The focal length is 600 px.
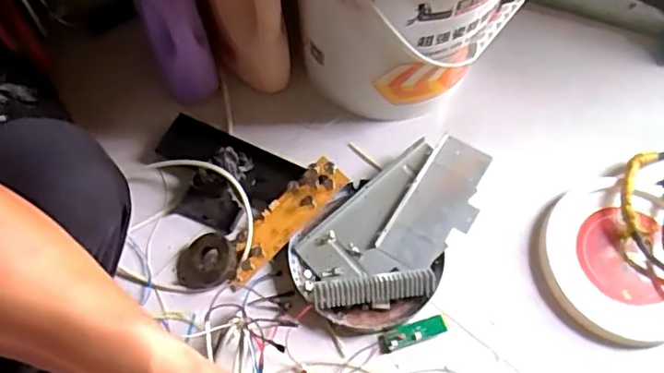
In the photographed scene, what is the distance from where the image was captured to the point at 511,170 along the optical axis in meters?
0.840

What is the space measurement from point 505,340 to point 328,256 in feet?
0.814

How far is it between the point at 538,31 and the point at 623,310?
1.538ft

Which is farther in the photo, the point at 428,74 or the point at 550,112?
the point at 550,112

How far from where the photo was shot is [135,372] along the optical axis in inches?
12.43

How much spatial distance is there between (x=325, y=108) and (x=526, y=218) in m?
0.325

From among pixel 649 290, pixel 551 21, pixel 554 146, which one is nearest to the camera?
pixel 649 290

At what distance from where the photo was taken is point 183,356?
32.3 centimetres

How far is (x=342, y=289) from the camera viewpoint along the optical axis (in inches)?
29.66

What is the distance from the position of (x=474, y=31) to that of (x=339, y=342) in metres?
0.426

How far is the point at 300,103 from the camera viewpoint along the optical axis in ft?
2.937

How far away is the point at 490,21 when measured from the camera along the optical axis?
0.763 metres

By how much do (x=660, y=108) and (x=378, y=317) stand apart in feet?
1.763

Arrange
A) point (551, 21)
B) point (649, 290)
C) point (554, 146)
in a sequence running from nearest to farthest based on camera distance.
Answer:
point (649, 290), point (554, 146), point (551, 21)

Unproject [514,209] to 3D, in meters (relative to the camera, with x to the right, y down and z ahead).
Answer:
(0.245, 0.030, 0.810)

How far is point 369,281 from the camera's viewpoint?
29.70 inches

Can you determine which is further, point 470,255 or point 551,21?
point 551,21

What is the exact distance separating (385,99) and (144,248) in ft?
1.279

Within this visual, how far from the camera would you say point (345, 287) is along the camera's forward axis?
753mm

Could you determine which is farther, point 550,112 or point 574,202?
point 550,112

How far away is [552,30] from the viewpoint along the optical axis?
3.228 feet

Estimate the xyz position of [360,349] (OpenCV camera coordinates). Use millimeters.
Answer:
(35, 203, 749)

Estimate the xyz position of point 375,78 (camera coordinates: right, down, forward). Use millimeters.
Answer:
(59, -145, 811)
